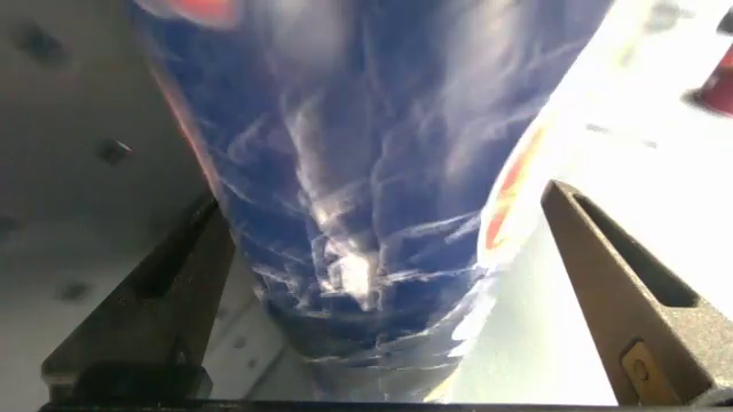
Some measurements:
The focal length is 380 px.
> Which object lies further away from the lens, the spot at 0,276 or the spot at 586,261? Answer in a sentence.
Comparing the spot at 586,261 and the spot at 0,276, the more distant object is the spot at 586,261.
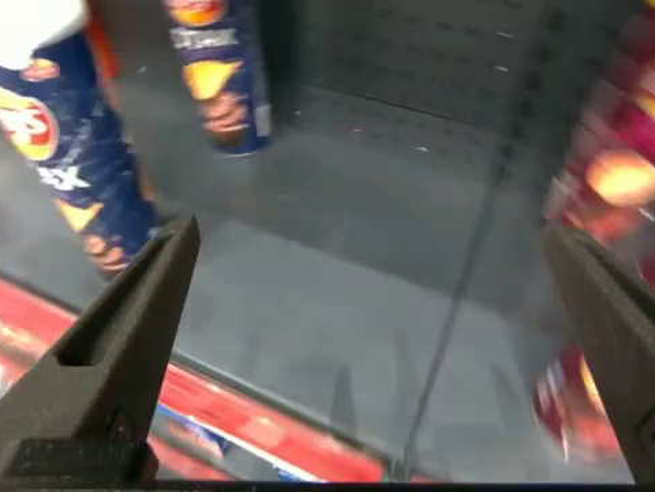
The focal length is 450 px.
> Which object lies further away from the lens, the blue cans at pixel 49,123 or the spot at 157,103? Answer in a sentence.
Comparing the spot at 157,103 and the blue cans at pixel 49,123, the more distant object is the spot at 157,103.
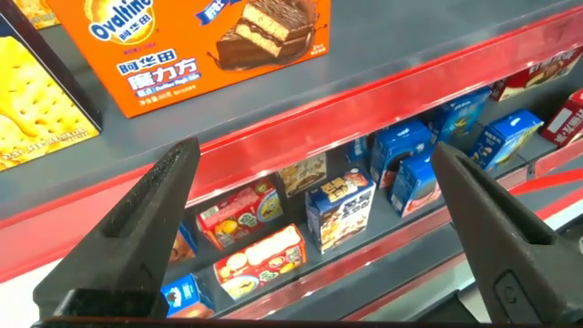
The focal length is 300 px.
> Which object lies further away from the lens, the spot at 515,283 or the orange box at pixel 199,46? Answer in a sentence.
Comparing the orange box at pixel 199,46 and the spot at 515,283, the more distant object is the orange box at pixel 199,46.
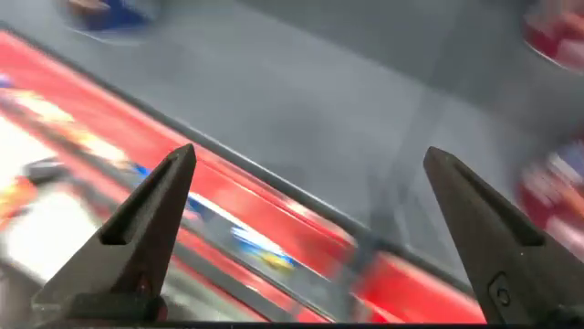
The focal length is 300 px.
> Which object lies further away from the lens, the red edge strip at pixel 292,233 or the spot at 479,21? Answer in a sentence.
Comparing the spot at 479,21 and the red edge strip at pixel 292,233, the more distant object is the spot at 479,21.
